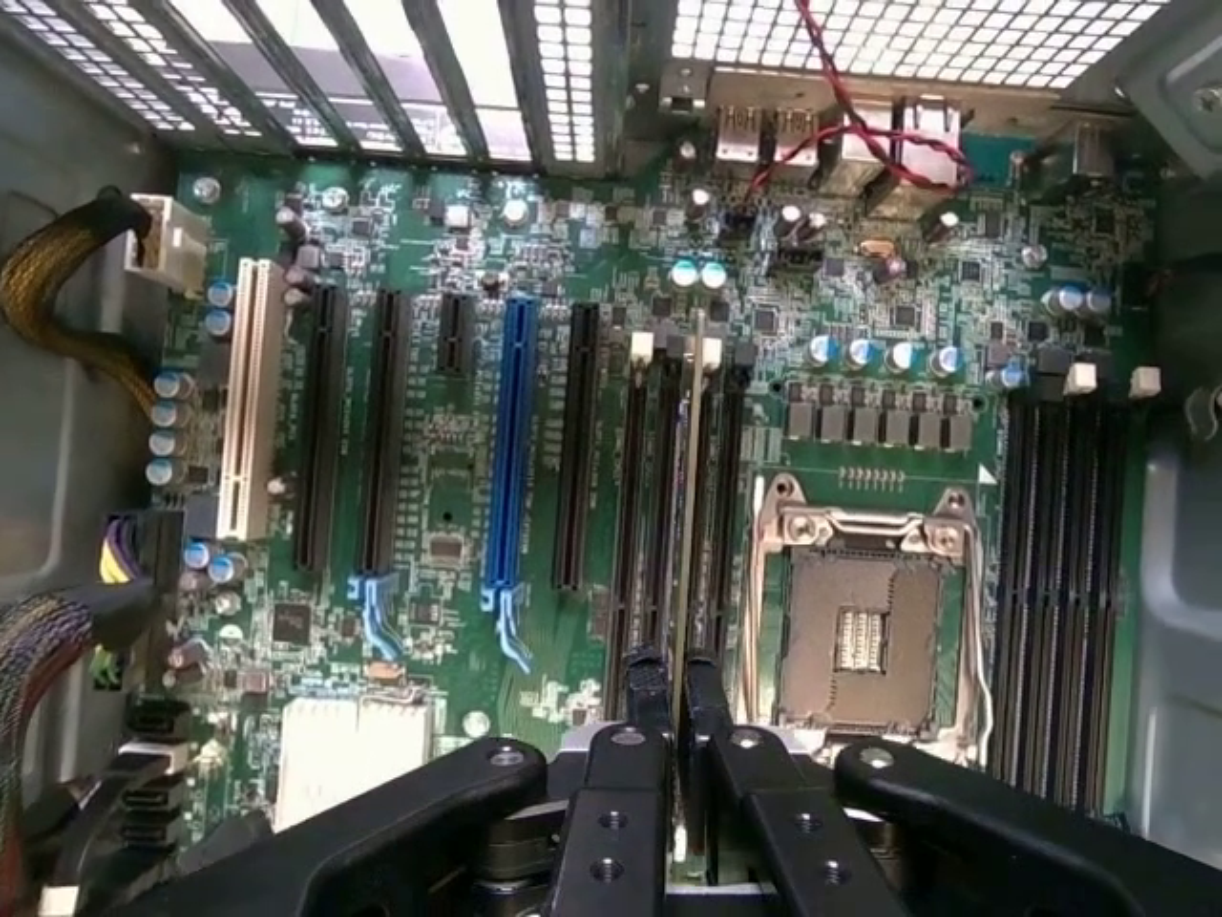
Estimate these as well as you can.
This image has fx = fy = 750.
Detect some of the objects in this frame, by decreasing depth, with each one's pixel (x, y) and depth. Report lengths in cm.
- black PCIe slot: [1114, 438], 23.9 cm
- black PCIe slot: [1020, 474], 23.8 cm
- black PCIe slot: [1081, 495], 23.8 cm
- black PCIe slot: [1049, 518], 23.8 cm
- black PCIe slot: [625, 570], 23.8 cm
- black PCIe slot: [657, 575], 23.7 cm
- black PCIe slot: [697, 633], 23.7 cm
- black PCIe slot: [579, 413], 23.6 cm
- green computer motherboard: [680, 369], 23.5 cm
- black RAM slot: [457, 329], 23.2 cm
- black PCIe slot: [321, 405], 23.2 cm
- black PCIe slot: [386, 394], 23.1 cm
- blue PCIe slot: [518, 363], 23.1 cm
- black PCIe slot: [737, 379], 22.8 cm
- white PCI slot: [258, 325], 22.5 cm
- black yellow cable bundle: [33, 276], 17.1 cm
- black yellow cable bundle: [42, 637], 16.2 cm

